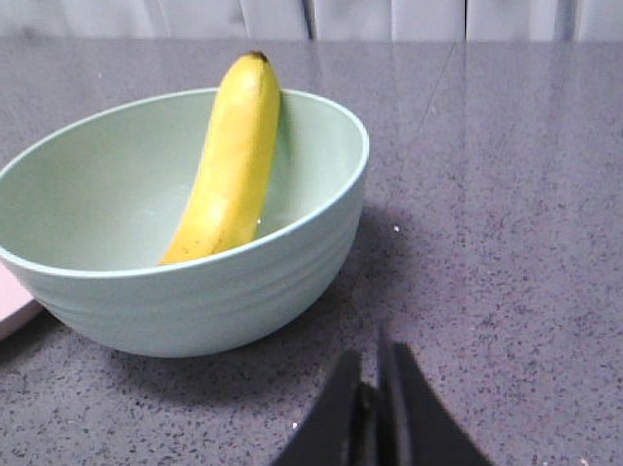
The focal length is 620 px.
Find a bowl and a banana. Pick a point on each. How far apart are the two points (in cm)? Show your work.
Bowl: at (81, 215), depth ≈ 37.6 cm
Banana: at (228, 198), depth ≈ 36.1 cm
Difference in the image plane ≈ 9.1 cm
Depth difference = 37.6 - 36.1 = 1.5 cm
Straight-line distance = √(difference in the image plane² + depth difference²) = √(9.1² + 1.5²) = 9.2 cm
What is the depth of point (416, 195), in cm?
47.2
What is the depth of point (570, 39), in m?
0.728
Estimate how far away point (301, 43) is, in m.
0.795
